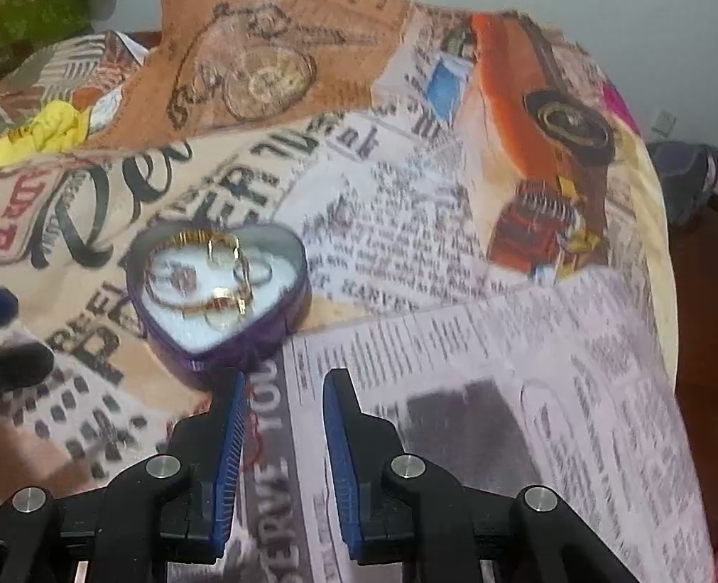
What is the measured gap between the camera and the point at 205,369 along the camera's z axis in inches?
7.69

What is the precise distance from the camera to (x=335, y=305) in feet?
0.84

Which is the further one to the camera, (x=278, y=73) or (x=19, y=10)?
(x=19, y=10)

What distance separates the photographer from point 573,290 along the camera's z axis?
28.2cm

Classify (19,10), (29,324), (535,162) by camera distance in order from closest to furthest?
(29,324), (535,162), (19,10)

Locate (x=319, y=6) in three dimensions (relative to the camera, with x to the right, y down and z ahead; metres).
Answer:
(-0.042, -0.443, 0.581)

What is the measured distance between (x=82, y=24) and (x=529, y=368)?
1.92 meters

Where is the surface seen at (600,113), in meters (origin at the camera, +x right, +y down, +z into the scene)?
(0.369, -0.251, 0.540)

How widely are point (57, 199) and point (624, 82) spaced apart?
1.62 metres

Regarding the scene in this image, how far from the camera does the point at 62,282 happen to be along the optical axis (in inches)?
9.97

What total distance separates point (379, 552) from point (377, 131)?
38.5 cm

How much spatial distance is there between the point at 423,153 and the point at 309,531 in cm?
34.1

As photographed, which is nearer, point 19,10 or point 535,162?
point 535,162

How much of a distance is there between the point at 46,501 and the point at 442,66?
65.5 cm

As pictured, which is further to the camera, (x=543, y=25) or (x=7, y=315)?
(x=543, y=25)

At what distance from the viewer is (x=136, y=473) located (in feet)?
0.23

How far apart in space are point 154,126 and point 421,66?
0.38m

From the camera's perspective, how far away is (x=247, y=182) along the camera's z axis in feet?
1.00

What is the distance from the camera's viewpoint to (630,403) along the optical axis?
0.22 meters

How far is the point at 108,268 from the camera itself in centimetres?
25.9

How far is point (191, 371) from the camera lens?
0.639 feet

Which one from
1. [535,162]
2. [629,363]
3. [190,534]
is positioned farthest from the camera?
[535,162]

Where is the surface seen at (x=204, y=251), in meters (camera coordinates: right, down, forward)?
(-0.088, -0.023, 0.241)
